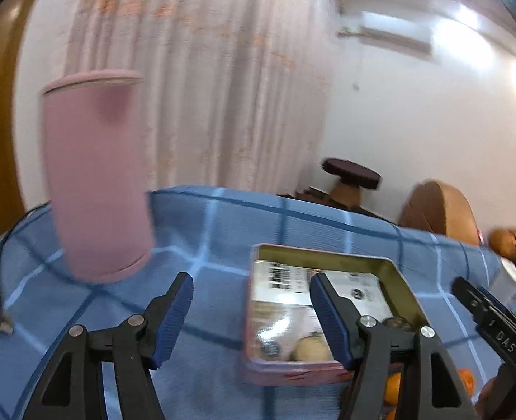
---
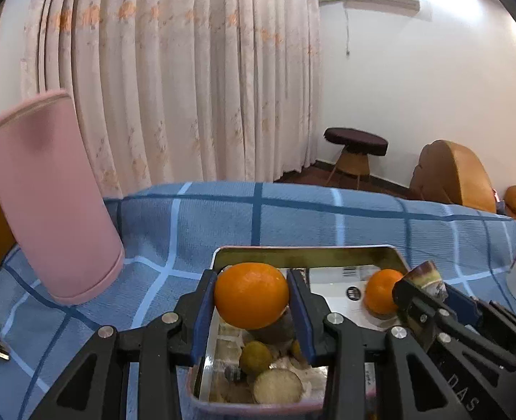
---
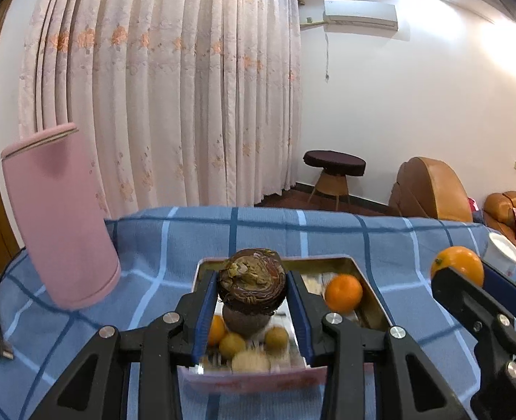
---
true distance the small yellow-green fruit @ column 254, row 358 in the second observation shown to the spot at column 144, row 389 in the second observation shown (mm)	120
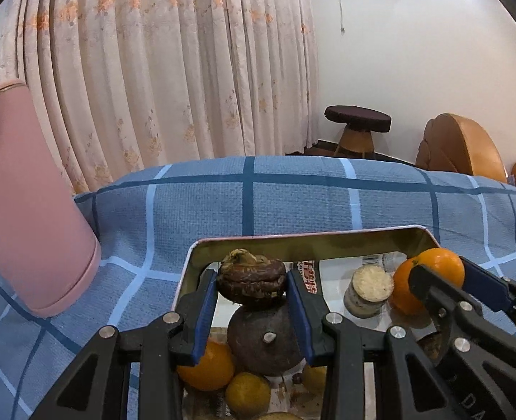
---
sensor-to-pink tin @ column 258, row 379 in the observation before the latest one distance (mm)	134
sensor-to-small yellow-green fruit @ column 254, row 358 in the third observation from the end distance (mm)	137
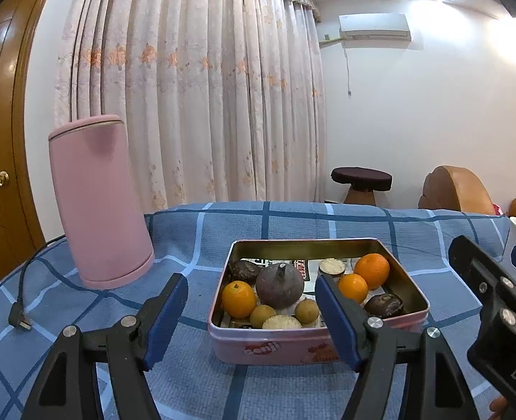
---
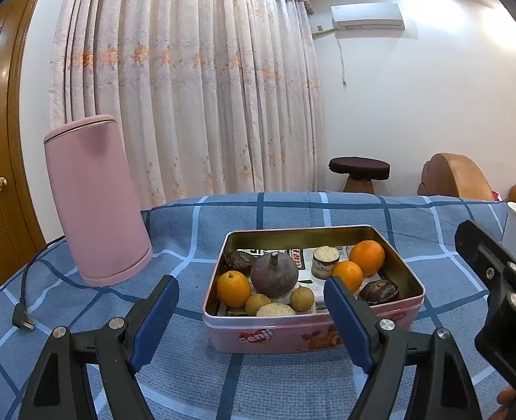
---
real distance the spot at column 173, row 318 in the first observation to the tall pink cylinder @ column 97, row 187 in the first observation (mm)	162
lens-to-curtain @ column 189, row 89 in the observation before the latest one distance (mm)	1010
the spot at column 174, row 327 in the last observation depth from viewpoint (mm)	188
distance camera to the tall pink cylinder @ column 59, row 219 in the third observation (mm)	172
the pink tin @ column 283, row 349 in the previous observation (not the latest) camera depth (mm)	147
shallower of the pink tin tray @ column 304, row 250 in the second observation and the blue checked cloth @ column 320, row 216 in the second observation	pink tin tray
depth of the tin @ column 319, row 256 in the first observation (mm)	266
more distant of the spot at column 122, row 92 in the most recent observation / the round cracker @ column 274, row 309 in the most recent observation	spot at column 122, row 92 in the most recent observation
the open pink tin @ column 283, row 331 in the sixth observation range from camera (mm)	150
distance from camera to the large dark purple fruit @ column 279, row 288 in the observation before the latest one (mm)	205
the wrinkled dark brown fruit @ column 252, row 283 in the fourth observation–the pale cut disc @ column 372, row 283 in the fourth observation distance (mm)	90
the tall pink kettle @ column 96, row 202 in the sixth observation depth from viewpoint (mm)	225
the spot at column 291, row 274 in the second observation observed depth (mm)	109
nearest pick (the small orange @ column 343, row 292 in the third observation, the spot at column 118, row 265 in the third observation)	small orange @ column 343, row 292 in the third observation
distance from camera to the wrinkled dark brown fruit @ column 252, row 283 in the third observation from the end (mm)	104
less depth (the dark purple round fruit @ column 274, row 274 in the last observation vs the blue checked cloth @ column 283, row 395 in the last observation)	blue checked cloth
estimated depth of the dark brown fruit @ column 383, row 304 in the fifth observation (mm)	180
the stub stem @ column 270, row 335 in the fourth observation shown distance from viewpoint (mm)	95
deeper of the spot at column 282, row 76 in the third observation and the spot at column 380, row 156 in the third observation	spot at column 380, row 156 in the third observation
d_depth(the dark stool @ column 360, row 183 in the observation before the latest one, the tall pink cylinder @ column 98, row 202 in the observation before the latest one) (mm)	1633
